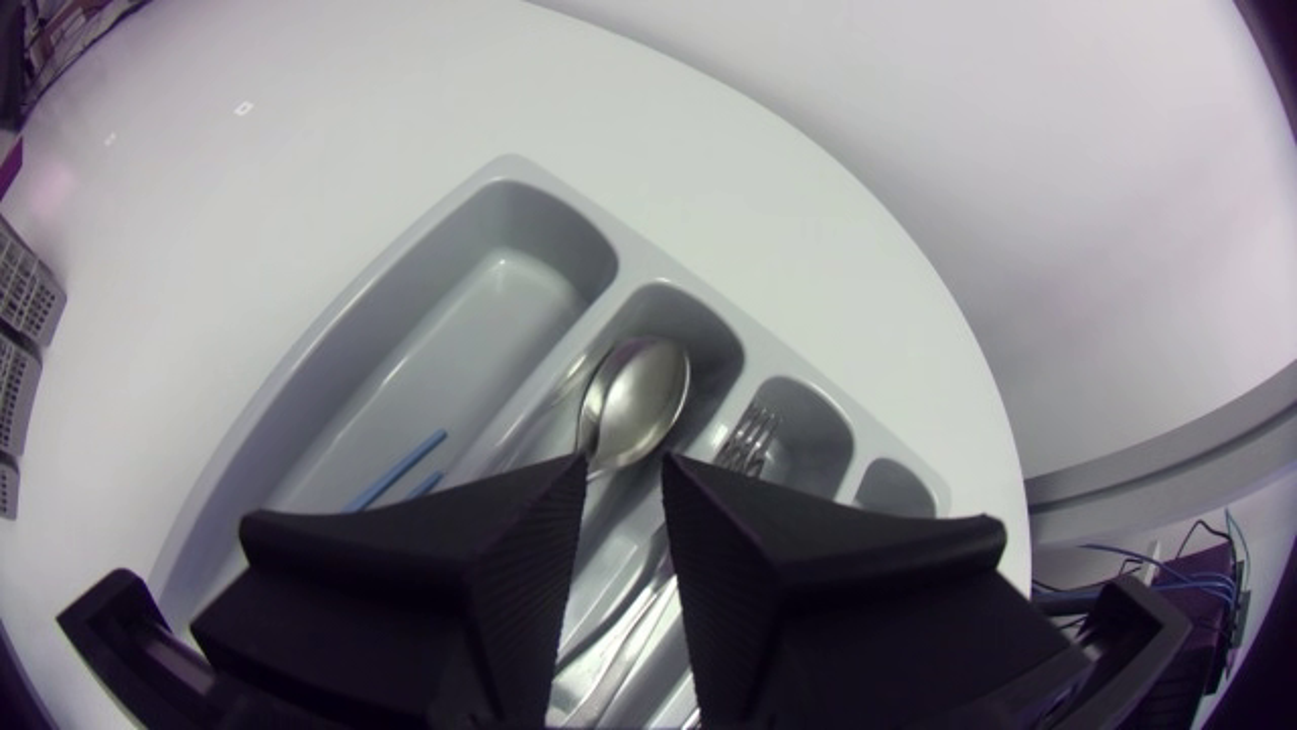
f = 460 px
Q1. Given that the thin stick seen at <396, 471> won't move, must the spoon seen at <633, 396> go left or right to reach it?
A1. Left.

Q2. Based on the photo, is the spoon seen at <633, 396> narrow enough to grip with fingers that open to 0.06 metres? Reply YES or NO.
A2. YES.

Q3. From the camera's view, does the fork seen at <750, 430> sit to the right or to the left of the thin stick seen at <396, 471>?
A3. Right.

